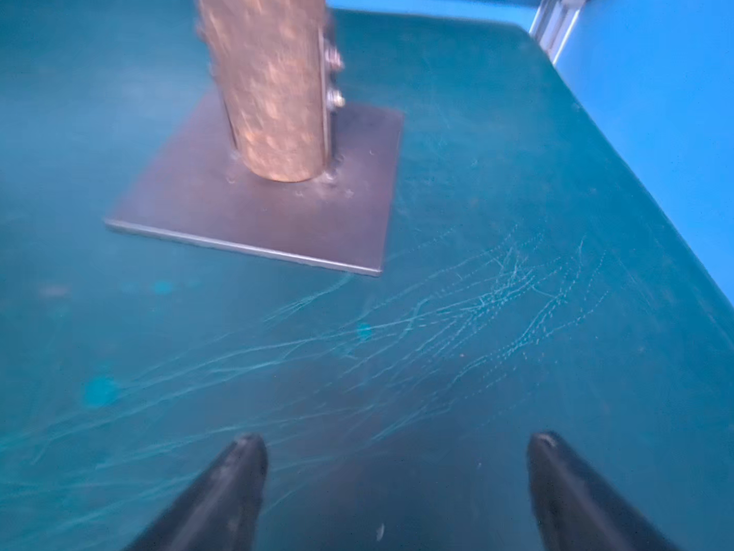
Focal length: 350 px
(1) How much distance separates the camera from the spot at pixel (94, 308)? (in centimeters) Return JSON.
Solution: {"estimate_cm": 16.3}
(2) How far is the tree trunk at pixel (267, 74) from me, looking through this camera? (in centimeters) Return JSON.
Solution: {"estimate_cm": 16.8}
(3) Has the spot at pixel (73, 354) got more than 30 centimeters of space between it and the camera? Return JSON.
Solution: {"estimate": false}
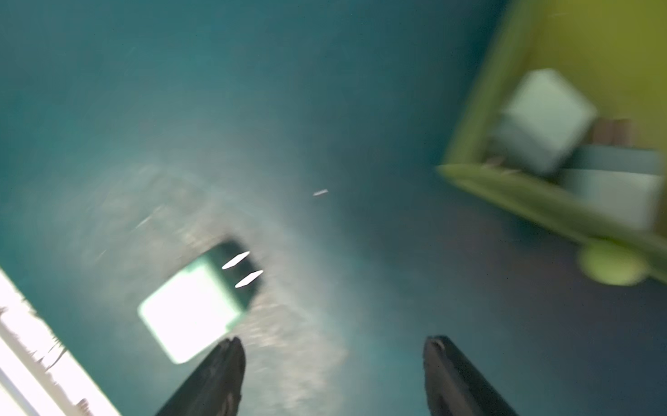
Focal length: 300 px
(4) How much distance separates the camera from the spot at pixel (114, 340)? (in centimeters) Return JSON.
Solution: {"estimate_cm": 19.1}
(5) How far is the green mat at pixel (127, 73) from me, looking through this camera? (in centimeters) Return JSON.
Solution: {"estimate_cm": 18.6}
(6) Has the spot at pixel (166, 34) got more than 30 centimeters of space between it and the camera? Return JSON.
Solution: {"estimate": false}
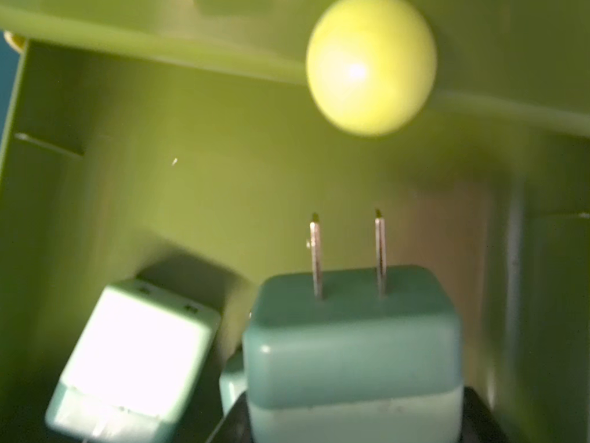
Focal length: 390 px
(7) How much distance separates the camera from the mint green plug at pixel (353, 385)? (in centimeters) Return JSON.
Solution: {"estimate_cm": 7.1}
(8) How far is the spot at pixel (545, 435) from me, looking through this camera? (in centimeters) Return JSON.
Solution: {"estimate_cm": 14.4}
(9) Has the spot at pixel (241, 200) got more than 30 centimeters of space between it and the camera? Return JSON.
Solution: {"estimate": false}
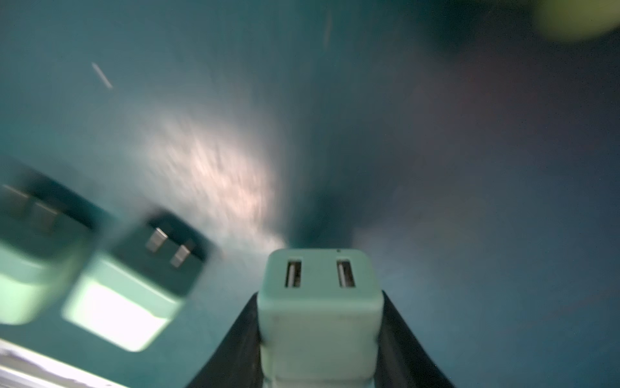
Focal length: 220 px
(10) How much distance separates the camera from the spot at pixel (266, 251)? (in centimeters) Return JSON.
Solution: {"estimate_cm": 12.3}
(11) How far is the spot at pixel (120, 169) from me, looking through this camera? (in centimeters) Return JSON.
Solution: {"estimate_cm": 10.7}
(12) Has the spot at pixel (497, 359) got more than 30 centimeters of space between it and the camera? Return JSON.
Solution: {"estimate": false}
